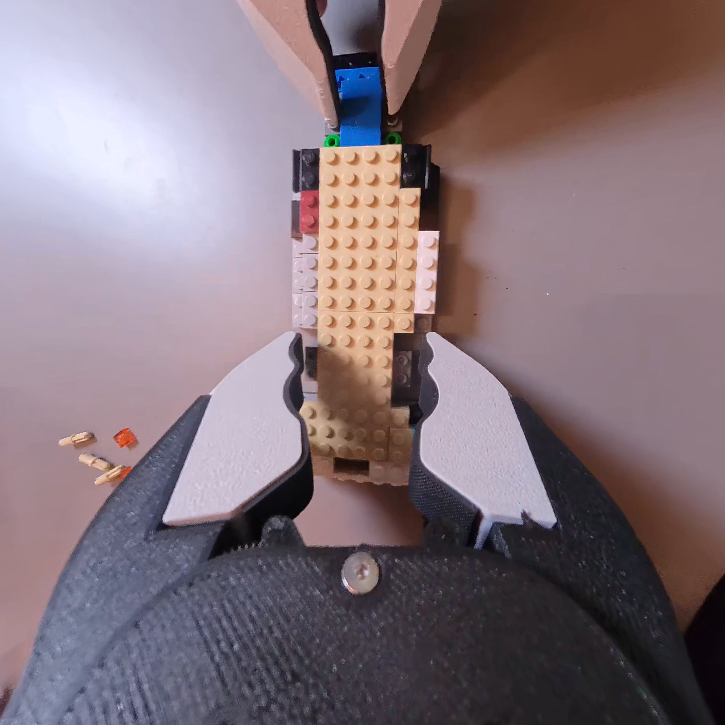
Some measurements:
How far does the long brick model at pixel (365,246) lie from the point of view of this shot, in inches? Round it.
~5 inches
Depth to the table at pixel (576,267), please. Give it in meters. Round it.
~0.13 meters
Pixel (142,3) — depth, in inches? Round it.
~6 inches
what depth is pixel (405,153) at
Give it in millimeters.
~121 millimeters
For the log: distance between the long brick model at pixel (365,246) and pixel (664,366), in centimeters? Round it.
~14 centimeters
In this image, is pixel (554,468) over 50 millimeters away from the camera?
Yep
